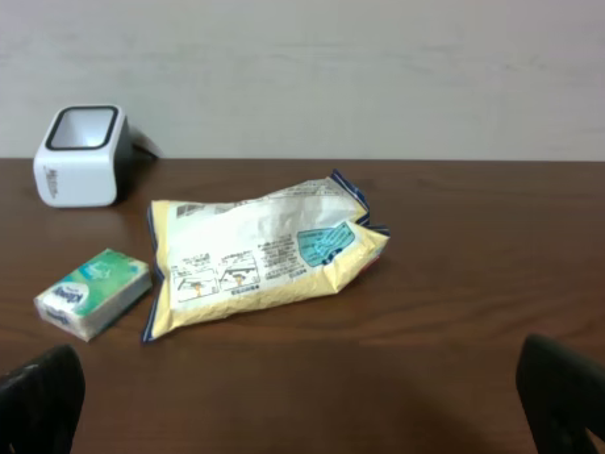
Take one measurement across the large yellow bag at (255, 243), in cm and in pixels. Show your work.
Physical span ≈ 17.9 cm
Opposite edges: (155, 270), (368, 215)
Apparent span = sqrt((368 - 155)^2 + (270 - 215)^2) = 220 px
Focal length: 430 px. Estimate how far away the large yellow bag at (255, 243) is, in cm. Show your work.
Distance = focal length * physical span / apparent span = 430 * 17.9 / 220 = 35.0 cm
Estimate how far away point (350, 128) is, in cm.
58.1
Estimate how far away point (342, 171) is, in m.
0.567
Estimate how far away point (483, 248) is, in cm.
41.6
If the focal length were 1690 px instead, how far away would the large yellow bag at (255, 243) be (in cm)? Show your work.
Distance = focal length * physical span / apparent span = 1690 * 17.9 / 220 = 137.5 cm
